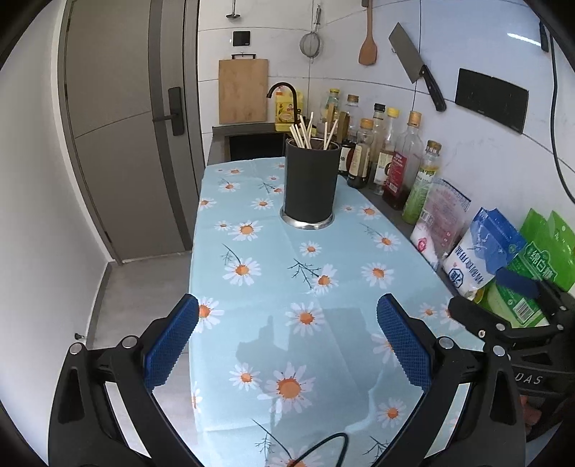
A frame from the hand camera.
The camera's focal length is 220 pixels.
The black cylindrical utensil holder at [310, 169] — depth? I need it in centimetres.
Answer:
37.3 cm
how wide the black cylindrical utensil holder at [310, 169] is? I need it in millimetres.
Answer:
96 mm
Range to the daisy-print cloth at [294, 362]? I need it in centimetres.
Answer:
24.0 cm
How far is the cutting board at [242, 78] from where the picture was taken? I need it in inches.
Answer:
35.6 in
